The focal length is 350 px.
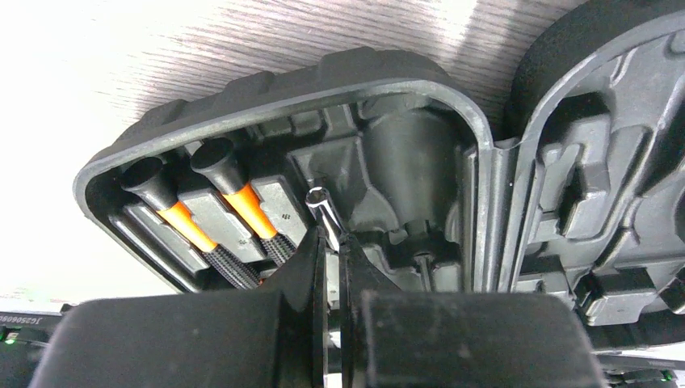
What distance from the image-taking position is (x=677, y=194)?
15.1cm

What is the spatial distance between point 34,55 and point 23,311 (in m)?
0.253

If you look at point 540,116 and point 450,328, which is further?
point 540,116

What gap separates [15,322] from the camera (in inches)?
10.25

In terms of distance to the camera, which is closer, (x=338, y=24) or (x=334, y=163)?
(x=338, y=24)

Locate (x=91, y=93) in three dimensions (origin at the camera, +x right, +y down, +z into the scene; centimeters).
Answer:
(-9.0, -3.7, 12.5)

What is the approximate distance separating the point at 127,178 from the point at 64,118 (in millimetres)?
39

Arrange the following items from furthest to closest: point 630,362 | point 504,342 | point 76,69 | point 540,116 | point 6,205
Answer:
point 630,362 > point 6,205 > point 76,69 > point 540,116 > point 504,342

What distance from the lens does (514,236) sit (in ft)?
0.447

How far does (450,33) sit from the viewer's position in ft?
0.353

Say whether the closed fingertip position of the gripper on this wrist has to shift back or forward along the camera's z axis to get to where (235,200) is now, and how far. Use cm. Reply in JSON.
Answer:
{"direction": "back", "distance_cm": 1.9}

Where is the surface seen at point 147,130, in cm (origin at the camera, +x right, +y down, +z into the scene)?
(-6.1, -2.0, 10.9)

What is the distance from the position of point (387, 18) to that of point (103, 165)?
0.099 meters

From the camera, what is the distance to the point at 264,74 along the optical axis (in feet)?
0.355

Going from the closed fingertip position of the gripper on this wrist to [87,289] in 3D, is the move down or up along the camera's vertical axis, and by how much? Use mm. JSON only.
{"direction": "down", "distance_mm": 51}

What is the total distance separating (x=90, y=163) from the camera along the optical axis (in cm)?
11.0

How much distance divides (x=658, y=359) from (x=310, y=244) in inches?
17.82

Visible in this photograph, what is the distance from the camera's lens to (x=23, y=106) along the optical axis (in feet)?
0.422

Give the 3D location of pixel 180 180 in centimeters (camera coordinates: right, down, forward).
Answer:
(-6.2, -0.5, 13.2)

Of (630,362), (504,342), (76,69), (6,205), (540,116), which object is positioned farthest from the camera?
(630,362)

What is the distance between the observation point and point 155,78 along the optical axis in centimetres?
12.0

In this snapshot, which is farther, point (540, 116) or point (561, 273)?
point (561, 273)

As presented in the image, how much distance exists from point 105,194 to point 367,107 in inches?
3.93

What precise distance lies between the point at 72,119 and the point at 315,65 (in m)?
0.098

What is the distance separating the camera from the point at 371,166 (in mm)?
135

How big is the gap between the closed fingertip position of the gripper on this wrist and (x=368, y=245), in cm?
1.9

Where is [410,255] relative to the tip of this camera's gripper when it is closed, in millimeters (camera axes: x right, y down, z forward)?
(38, 13, 29)
